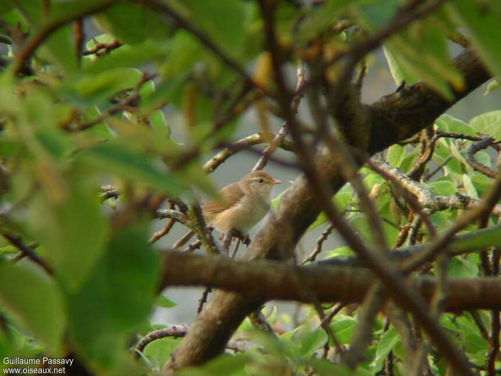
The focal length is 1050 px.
the depth at the green leaf near <114, 298>? 19.3 in
